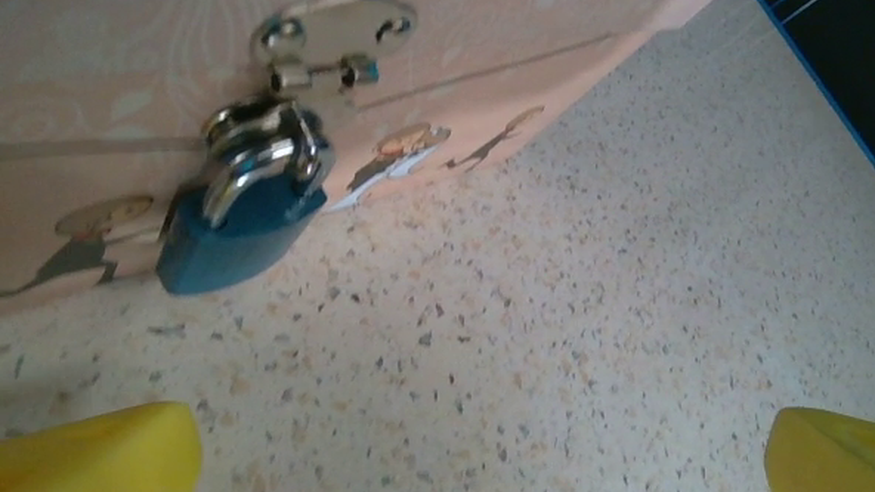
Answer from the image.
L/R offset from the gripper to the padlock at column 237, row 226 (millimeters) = left by 38
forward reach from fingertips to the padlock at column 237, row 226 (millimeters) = 12
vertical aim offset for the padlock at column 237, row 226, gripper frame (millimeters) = up by 32
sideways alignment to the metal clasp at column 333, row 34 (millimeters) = left by 18
